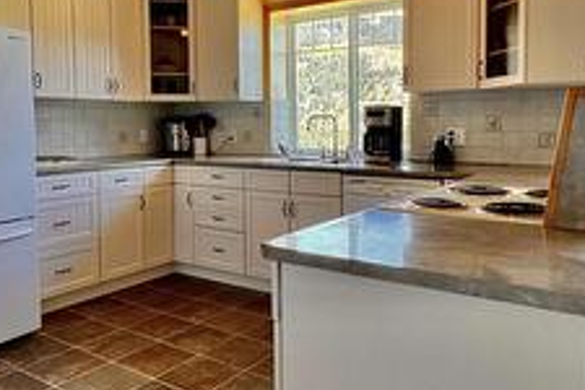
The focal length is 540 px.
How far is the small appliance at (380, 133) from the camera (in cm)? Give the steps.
Opposite edges: (382, 104), (382, 162)
Real size ≈ 38.8 cm
Apparent size = 162 − 104 = 58 px
Depth = focal length × real size ÷ apparent size = 540 × 38.8 ÷ 58 = 361.2 cm
